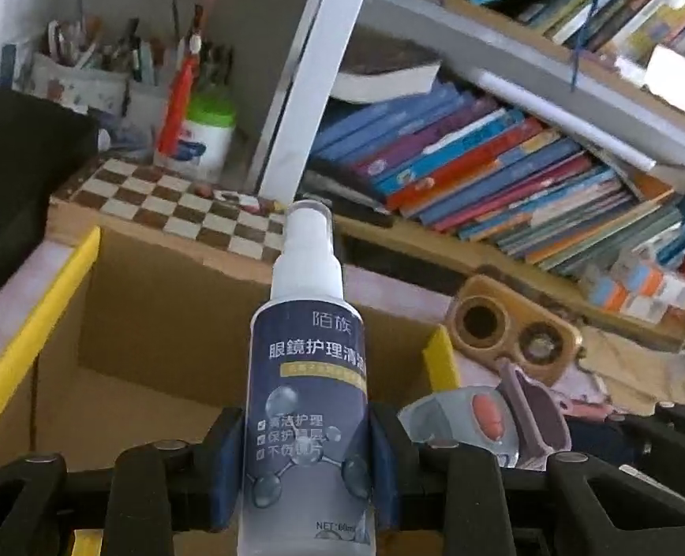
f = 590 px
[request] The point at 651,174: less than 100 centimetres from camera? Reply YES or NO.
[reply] YES
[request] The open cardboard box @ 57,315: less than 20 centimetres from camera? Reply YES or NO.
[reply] NO
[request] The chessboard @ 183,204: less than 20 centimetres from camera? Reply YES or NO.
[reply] NO
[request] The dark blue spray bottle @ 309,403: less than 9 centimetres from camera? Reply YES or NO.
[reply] NO
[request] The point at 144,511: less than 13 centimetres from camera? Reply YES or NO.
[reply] YES
